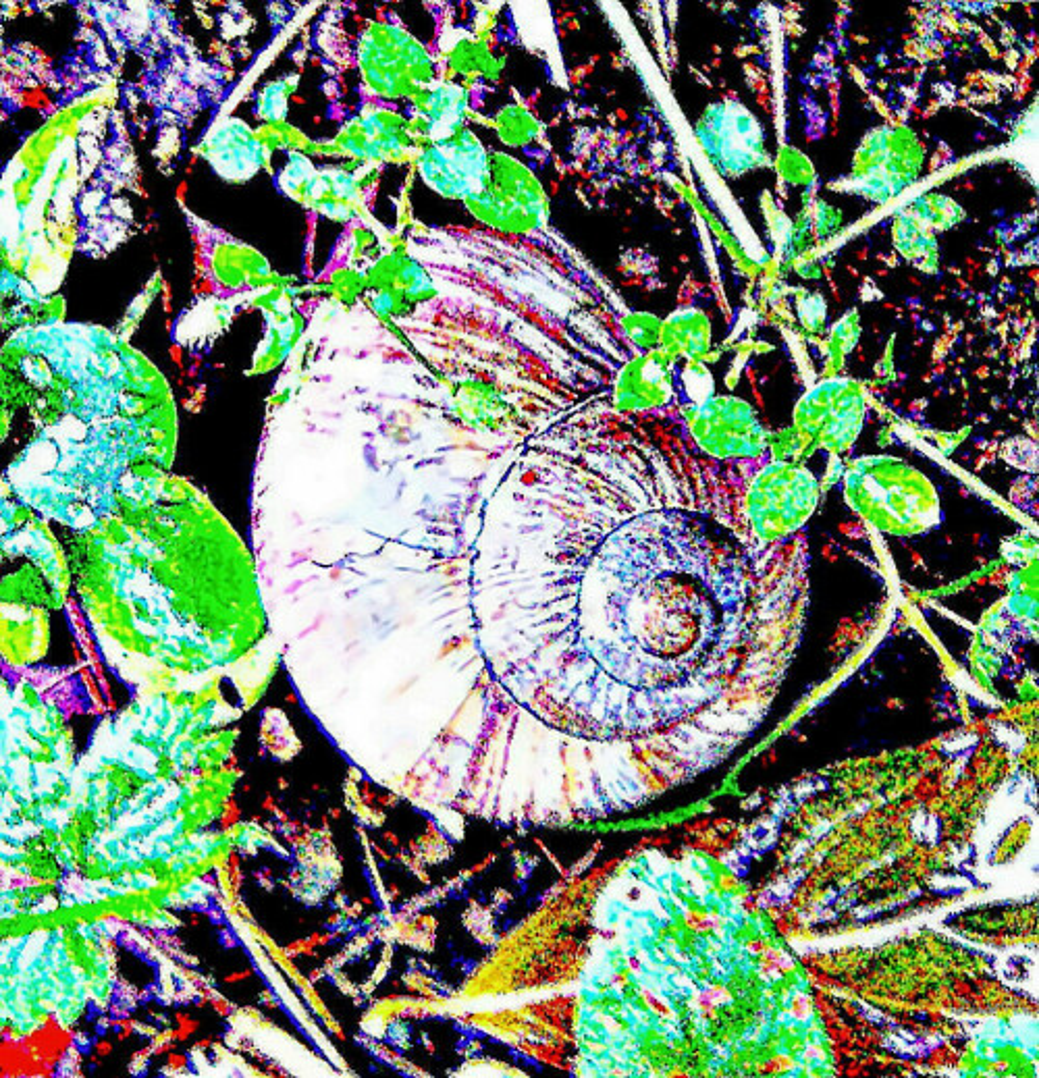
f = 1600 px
How far does the camera sit from the small round leaf @ (892, 495)?

108 millimeters

Determine the distance from the snail shell @ (512, 551) to the green leaf @ (171, 582).

25 millimeters

How much distance separates the camera from the green leaf @ (171, 582)?

112 millimeters

What's the range from the camera to the plant stem @ (898, 204)?

111 millimeters

How far off is the snail shell @ (512, 551) from whoever took this picture?

103 millimeters

Work out how far point (514, 298) is from the camera's viewpoint.

106 millimeters

